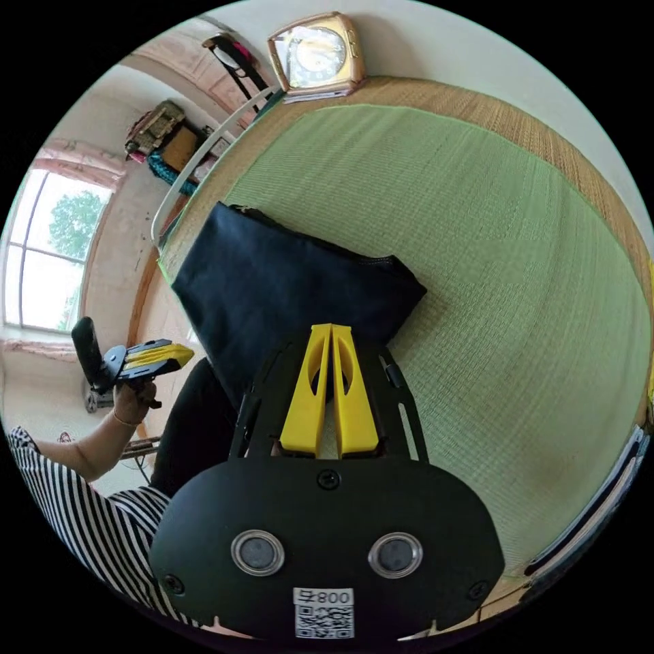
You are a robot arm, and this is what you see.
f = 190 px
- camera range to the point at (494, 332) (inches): 6.8
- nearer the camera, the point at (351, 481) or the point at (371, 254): point at (351, 481)
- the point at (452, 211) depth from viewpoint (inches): 7.7
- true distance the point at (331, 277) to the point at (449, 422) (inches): 8.9
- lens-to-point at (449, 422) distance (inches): 7.2
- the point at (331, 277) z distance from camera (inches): 9.1
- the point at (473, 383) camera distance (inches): 7.0
